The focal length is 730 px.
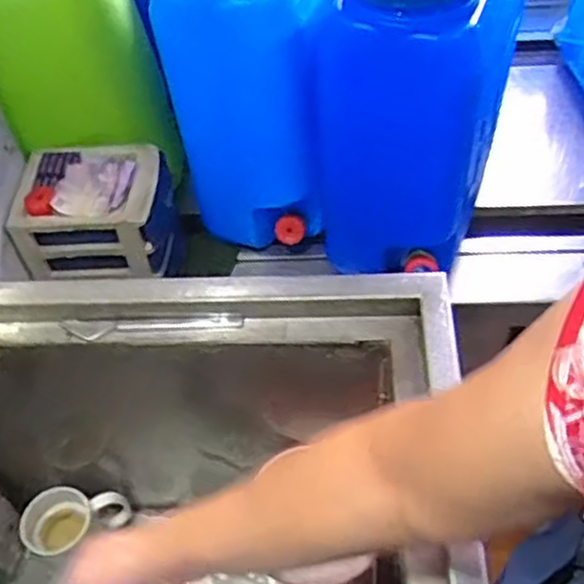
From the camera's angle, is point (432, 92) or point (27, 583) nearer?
point (432, 92)

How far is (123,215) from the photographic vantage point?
833 mm

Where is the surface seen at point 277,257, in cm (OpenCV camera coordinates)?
(-2.0, -4.8, 99.8)

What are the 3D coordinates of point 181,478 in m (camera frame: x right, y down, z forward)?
(-0.144, 0.244, 0.957)

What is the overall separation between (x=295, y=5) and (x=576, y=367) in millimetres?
544

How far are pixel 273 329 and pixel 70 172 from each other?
0.393m

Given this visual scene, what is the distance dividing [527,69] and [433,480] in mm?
1041

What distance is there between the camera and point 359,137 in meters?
0.810

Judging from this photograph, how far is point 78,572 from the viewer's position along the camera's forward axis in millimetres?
545

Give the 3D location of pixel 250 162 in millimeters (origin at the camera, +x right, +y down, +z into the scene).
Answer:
(-50, -157, 878)

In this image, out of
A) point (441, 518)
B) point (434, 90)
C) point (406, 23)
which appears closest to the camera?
point (441, 518)

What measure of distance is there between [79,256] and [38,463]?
0.253 m

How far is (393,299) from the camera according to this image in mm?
628

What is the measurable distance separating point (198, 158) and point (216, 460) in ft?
1.315

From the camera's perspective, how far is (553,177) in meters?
1.045

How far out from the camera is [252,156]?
86.9cm

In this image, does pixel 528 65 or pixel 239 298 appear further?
pixel 528 65

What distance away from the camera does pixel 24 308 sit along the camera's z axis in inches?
26.13

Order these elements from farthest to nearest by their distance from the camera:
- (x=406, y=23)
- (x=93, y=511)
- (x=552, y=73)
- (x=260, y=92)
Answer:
(x=552, y=73), (x=93, y=511), (x=260, y=92), (x=406, y=23)

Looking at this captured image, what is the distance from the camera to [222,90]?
2.616ft

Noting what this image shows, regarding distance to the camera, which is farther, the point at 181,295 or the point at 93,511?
the point at 93,511

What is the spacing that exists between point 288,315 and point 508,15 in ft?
1.136

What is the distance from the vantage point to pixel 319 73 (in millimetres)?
744
